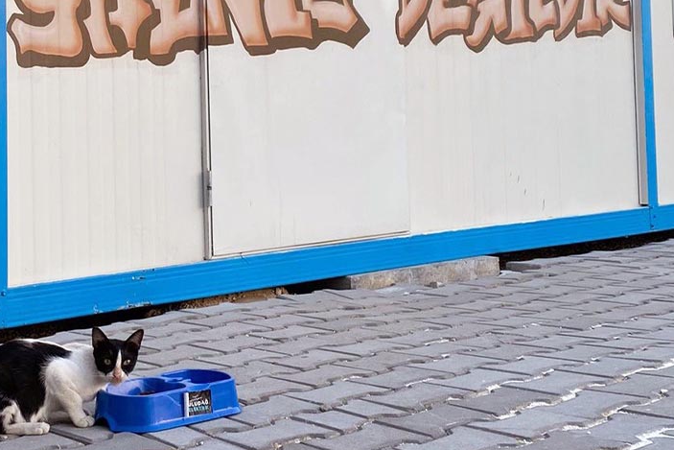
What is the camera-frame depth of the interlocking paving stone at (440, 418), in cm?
369.3
